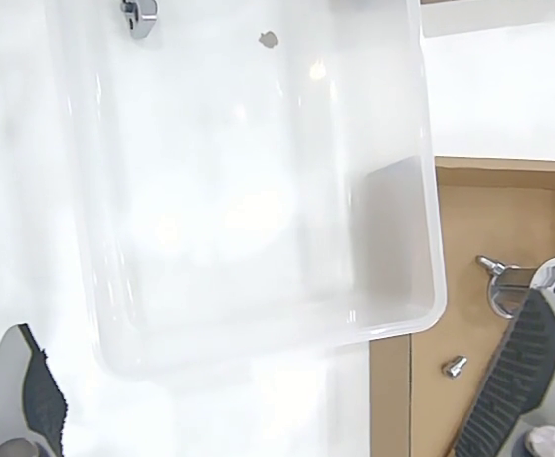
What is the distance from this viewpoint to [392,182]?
30.5 cm

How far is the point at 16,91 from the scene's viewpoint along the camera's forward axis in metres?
0.311

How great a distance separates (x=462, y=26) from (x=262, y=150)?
0.204 meters

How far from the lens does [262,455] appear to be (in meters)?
0.349

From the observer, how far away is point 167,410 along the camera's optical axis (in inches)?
13.03

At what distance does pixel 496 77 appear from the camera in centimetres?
40.5

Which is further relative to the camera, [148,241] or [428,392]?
[428,392]

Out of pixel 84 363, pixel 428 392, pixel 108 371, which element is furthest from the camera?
pixel 428 392

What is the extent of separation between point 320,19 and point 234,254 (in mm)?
184

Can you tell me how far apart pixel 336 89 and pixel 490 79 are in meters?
0.148

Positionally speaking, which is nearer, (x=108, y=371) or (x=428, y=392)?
(x=108, y=371)

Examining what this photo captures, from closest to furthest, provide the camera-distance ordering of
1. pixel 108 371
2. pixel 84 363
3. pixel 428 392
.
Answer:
pixel 108 371 < pixel 84 363 < pixel 428 392

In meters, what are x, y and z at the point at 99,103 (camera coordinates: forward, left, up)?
(0.323, 0.118, 0.081)

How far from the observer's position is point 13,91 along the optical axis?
311mm

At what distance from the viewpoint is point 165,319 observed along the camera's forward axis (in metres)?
0.332

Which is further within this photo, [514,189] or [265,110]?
[514,189]

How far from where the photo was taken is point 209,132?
34.1 centimetres

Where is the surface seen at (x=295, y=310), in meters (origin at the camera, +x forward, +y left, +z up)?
(0.356, -0.012, -0.064)

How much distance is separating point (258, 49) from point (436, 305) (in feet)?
0.715

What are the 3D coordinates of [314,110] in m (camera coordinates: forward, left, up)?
(0.361, -0.026, 0.086)

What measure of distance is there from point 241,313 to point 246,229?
61mm

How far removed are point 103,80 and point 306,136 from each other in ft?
0.471

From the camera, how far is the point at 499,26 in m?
0.406
